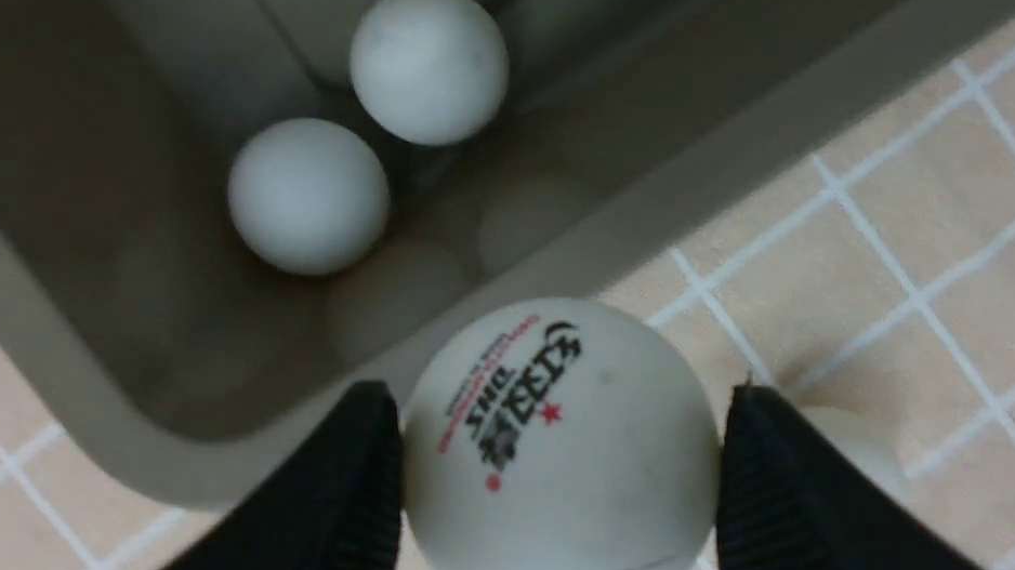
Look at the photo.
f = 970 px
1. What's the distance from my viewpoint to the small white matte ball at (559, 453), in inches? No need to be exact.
4 inches or so.
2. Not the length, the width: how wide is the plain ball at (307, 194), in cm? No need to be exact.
That'd be about 4 centimetres.
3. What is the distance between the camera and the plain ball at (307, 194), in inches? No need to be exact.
Looks like 9 inches.
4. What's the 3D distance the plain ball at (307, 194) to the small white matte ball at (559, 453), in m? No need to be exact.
Close to 0.15 metres.
